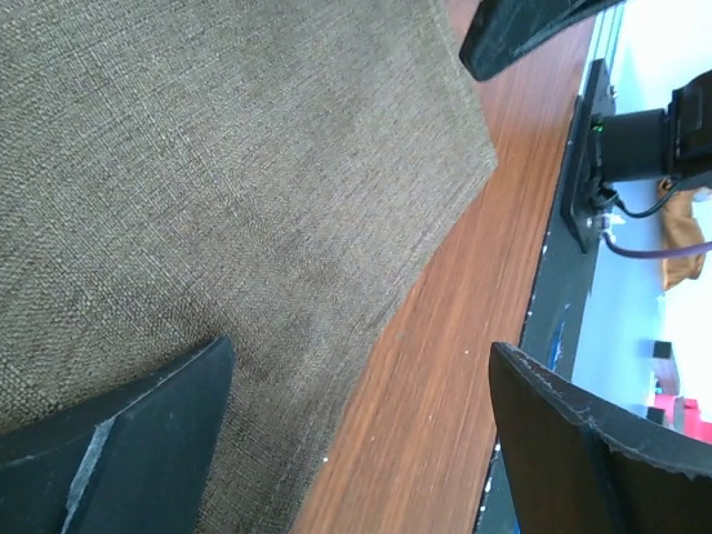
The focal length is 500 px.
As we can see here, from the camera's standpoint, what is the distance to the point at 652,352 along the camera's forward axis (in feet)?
2.58

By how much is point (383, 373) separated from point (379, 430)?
0.082 feet

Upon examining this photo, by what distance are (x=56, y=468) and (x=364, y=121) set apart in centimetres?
16.8

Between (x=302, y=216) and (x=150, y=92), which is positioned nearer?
(x=150, y=92)

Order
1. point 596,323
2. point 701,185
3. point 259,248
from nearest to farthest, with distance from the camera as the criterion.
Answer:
point 259,248
point 701,185
point 596,323

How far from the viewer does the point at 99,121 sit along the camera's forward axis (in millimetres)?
128

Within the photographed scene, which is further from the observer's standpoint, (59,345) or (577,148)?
(577,148)

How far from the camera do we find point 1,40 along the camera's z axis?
112 millimetres

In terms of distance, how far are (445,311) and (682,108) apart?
0.30 m

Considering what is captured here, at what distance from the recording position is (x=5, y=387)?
0.11 metres

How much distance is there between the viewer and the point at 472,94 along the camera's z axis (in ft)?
0.92

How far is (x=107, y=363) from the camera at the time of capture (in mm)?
130

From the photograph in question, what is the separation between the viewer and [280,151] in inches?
6.80

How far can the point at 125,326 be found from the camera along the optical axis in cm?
13.3

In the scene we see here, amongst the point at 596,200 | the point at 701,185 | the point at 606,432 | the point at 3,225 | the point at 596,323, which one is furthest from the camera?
the point at 596,323

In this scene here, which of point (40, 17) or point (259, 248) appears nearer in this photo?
point (40, 17)

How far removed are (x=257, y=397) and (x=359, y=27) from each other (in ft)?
0.49

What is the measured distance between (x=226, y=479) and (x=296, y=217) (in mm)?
88

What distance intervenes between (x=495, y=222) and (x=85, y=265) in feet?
0.81

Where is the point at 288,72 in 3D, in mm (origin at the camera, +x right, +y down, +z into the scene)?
(-23, -67, 175)

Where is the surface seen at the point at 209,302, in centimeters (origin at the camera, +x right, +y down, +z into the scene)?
(-4.3, 1.1, 15.2)

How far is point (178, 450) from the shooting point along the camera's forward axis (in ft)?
0.37

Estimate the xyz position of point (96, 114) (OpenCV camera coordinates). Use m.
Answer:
(-0.064, -0.038, 0.127)
